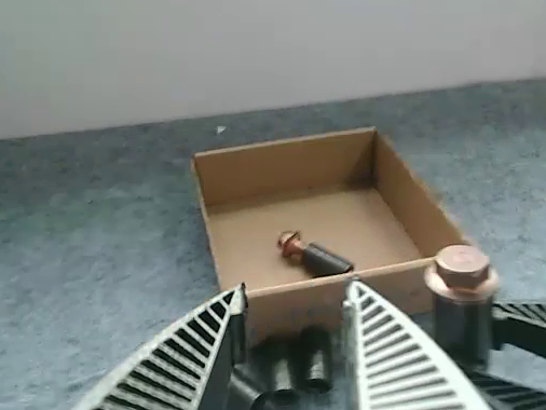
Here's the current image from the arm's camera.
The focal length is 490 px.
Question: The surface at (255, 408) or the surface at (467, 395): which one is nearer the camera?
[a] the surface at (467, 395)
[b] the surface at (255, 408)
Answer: a

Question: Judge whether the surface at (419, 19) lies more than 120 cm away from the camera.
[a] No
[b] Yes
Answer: a

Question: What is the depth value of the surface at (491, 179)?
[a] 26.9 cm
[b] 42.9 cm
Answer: b

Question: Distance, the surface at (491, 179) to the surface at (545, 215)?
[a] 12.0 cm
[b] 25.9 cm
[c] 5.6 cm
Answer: c

